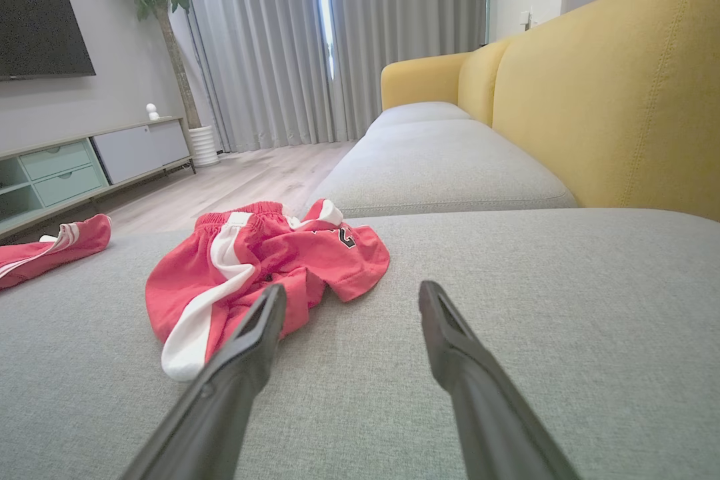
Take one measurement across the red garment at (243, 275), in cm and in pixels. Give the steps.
Real size ≈ 18.7 cm
Edge pixels: (150, 319), (349, 226)
Size in the image = √((349 - 150)² + (319 - 226)²) = 220 px
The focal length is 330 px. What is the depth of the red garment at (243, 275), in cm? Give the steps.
Distance from the camera = focal length · real size / size in the image = 330 · 18.7 / 220 = 28.1 cm
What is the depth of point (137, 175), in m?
2.365
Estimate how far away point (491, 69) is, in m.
1.469
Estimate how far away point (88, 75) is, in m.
2.256
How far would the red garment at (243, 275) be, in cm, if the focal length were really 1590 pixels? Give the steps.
Distance from the camera = focal length · real size / size in the image = 1590 · 18.7 / 220 = 135.2 cm
